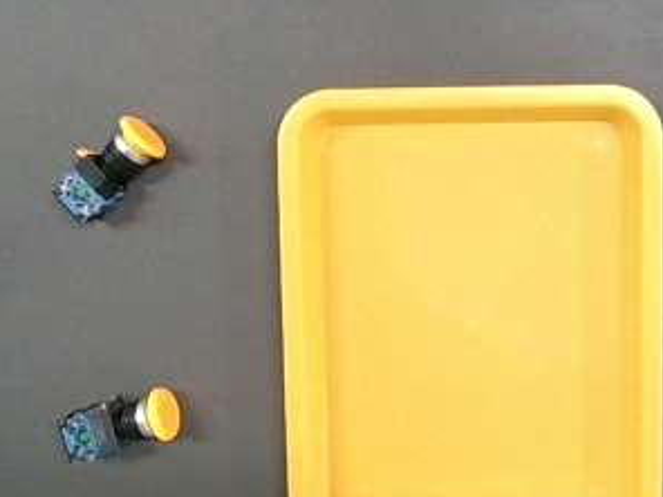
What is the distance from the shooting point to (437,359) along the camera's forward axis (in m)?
0.627

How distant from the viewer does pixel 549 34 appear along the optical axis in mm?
598

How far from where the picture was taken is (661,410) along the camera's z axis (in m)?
0.591

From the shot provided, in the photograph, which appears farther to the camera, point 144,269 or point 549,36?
point 144,269

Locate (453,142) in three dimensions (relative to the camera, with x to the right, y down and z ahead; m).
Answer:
(0.087, -0.076, 0.613)

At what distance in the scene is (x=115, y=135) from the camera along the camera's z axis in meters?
0.658

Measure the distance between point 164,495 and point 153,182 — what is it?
0.236 meters

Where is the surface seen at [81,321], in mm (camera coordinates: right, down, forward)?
(-185, 54, 673)

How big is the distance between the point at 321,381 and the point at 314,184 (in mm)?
142

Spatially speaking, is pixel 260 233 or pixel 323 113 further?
pixel 260 233

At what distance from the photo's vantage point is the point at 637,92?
0.591m

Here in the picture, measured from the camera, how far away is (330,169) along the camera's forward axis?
0.630 m

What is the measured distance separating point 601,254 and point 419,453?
0.196m

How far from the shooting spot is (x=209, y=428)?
2.178 ft

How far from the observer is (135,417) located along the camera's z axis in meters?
0.642

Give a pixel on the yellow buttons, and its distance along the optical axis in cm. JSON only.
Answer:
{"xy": [113, 171], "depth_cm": 62.8}

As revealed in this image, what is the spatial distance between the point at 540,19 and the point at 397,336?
0.250 meters

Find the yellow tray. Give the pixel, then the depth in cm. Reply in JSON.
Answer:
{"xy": [475, 321], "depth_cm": 62.1}
